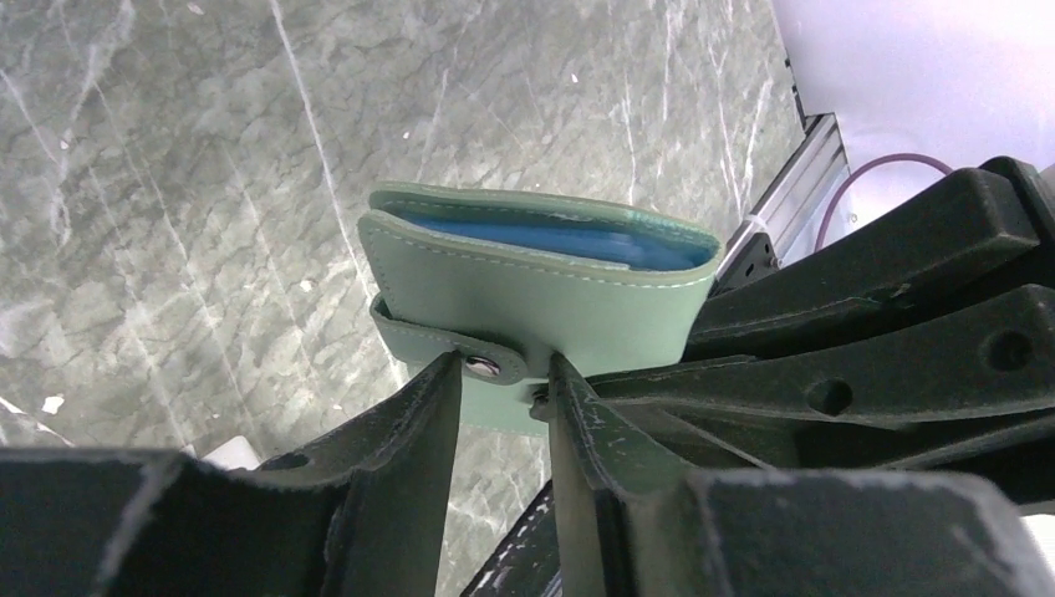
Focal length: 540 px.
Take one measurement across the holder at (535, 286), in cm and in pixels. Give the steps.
Real size: about 7.5 cm
Edges: (380, 293), (688, 333)
Size in pixels = sqrt((688 - 380)^2 + (333 - 293)^2) = 311 px
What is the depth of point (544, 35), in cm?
34.7
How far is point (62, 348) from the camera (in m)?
0.220
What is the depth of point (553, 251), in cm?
11.1
